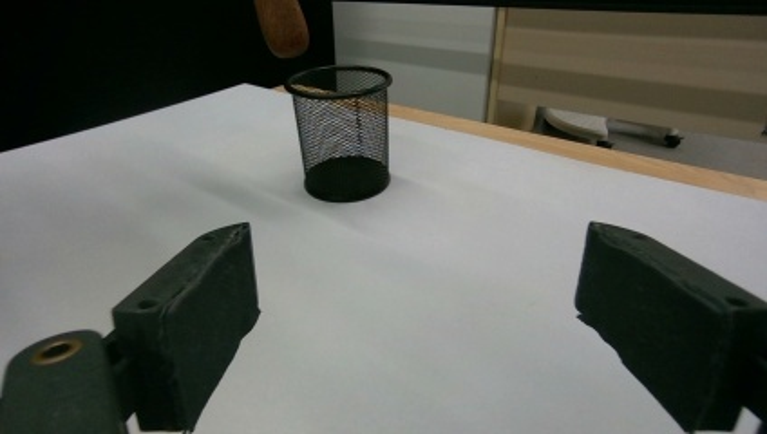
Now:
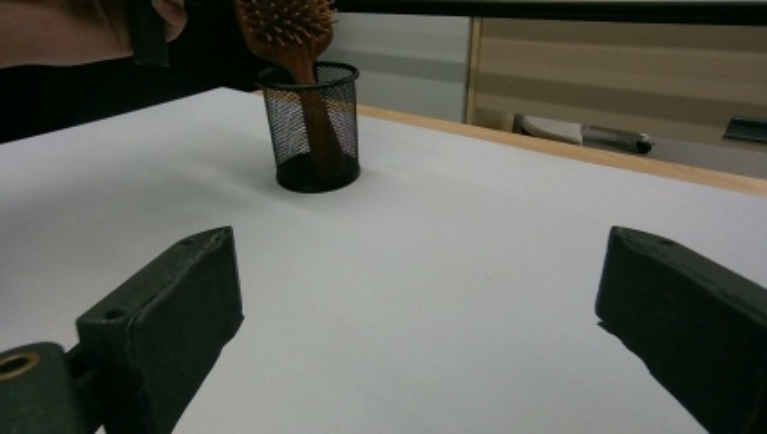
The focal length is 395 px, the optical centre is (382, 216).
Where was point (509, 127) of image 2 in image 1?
[530, 121]
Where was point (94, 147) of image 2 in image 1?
[123, 148]
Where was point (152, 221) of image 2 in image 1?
[183, 229]
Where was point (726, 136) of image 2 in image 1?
[764, 132]
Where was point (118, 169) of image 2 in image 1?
[147, 171]
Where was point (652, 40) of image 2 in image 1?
[688, 31]
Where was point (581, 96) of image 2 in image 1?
[609, 90]
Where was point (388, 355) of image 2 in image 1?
[427, 384]
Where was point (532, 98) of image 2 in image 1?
[557, 91]
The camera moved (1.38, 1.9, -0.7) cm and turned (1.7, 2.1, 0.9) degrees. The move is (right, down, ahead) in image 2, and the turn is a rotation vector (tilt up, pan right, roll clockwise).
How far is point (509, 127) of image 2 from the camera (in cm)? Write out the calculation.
In image 1: (530, 121)
Lens distortion: small
With the camera's turn undone = (530, 121) rotated by (-1.7, -2.1, -0.9) degrees = (511, 132)
Disparity in y = 132 − 127 = 5 px, too small to triangulate
Depth ≈ 200.6 cm
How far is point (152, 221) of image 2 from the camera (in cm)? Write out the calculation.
In image 1: (183, 229)
Lens distortion: small
With the camera's turn undone = (183, 229) rotated by (-1.7, -2.1, -0.9) degrees = (164, 244)
Disparity in y = 244 − 221 = 23 px
Pixels from centre = 244 − 216 = 28 px
Depth = (focal length × move down − pixels from centre × move ahead) ÷ disparity = (395 × 1.9 − 28 × (-0.7)) ÷ 23 = (750.5 − (-19.6)) ÷ 23 = 770.1 ÷ 23 = 33.5 cm
